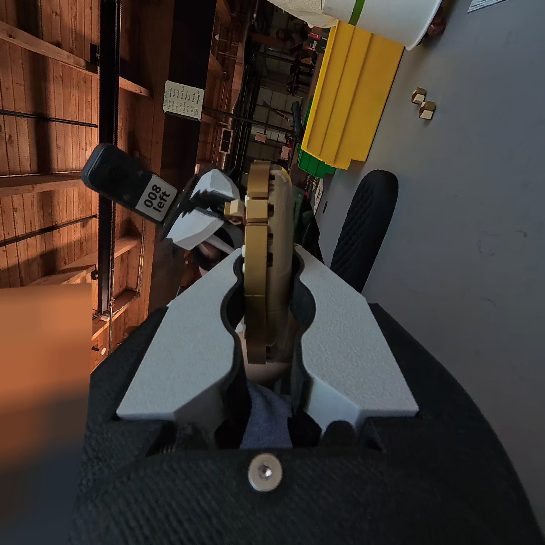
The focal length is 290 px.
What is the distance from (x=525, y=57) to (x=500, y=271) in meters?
0.133

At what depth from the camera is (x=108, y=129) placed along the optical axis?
3.573m

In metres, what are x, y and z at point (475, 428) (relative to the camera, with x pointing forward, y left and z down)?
(0.061, -0.042, 0.033)

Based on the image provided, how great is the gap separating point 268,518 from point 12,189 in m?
3.566

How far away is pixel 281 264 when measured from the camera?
0.107 meters

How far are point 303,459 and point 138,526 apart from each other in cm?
2.8

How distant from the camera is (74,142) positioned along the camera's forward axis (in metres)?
3.606

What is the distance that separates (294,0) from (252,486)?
67.7 centimetres

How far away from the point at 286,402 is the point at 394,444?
1.028 ft

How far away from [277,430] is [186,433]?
268 millimetres

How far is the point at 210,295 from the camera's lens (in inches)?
3.86

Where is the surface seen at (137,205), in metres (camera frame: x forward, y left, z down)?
(0.284, 0.134, -0.066)

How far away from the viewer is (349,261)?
1.208 feet

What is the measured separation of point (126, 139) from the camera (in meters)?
4.696

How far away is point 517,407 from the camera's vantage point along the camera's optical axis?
0.130 metres

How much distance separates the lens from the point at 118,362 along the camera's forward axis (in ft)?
0.246

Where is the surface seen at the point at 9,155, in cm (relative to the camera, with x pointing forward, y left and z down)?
(279.8, 257.7, -113.9)

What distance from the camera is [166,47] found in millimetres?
4419
